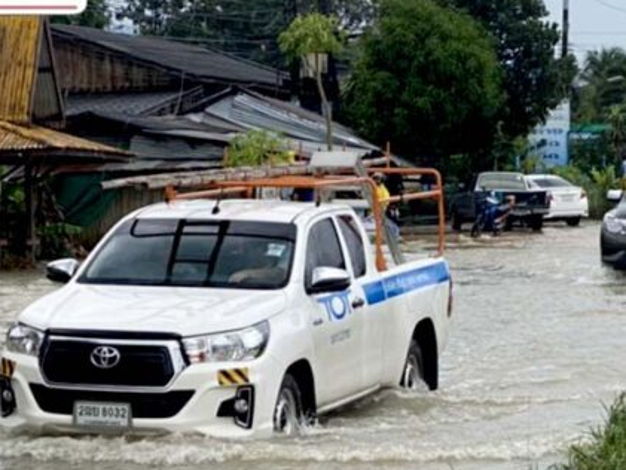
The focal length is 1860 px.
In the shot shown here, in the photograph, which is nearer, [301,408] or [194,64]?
[301,408]

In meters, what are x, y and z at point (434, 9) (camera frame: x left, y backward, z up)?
(-3.15, -48.39, 5.82)

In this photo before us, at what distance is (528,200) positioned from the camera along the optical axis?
150ft

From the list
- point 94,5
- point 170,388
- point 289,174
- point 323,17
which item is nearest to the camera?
point 170,388

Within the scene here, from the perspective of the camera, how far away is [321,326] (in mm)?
12153

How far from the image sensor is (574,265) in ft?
102

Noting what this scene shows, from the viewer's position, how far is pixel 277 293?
11899 mm

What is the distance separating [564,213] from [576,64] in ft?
30.7

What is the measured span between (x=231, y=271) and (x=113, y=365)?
138cm

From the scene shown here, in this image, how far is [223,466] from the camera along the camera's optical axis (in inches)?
435

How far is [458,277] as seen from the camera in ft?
94.8

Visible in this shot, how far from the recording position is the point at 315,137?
4293 cm

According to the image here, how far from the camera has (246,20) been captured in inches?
2921

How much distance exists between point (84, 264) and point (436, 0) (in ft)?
136

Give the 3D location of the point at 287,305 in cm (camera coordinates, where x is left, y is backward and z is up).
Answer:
(16, -1180, -45)

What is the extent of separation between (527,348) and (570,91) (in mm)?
45681

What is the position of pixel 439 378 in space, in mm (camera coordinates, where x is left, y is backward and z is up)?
(-1049, -15459, -1191)

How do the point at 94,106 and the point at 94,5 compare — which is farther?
the point at 94,5

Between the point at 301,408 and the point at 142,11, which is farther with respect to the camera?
the point at 142,11

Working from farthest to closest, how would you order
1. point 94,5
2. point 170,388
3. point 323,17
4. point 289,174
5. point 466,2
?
point 94,5 → point 466,2 → point 323,17 → point 289,174 → point 170,388

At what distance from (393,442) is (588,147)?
5576 centimetres

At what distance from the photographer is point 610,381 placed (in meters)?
15.7

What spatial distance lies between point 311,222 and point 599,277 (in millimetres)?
15824
